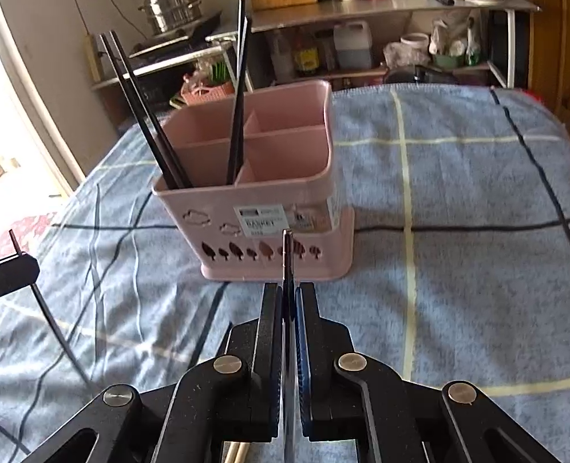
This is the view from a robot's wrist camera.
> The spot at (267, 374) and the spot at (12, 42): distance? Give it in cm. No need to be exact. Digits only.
158
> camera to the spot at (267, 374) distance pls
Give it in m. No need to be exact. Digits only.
0.08
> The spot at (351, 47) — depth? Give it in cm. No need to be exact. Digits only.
135
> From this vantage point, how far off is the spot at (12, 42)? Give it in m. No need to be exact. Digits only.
0.93
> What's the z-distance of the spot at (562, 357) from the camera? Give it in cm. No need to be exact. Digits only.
19
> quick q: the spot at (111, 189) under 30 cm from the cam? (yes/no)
No
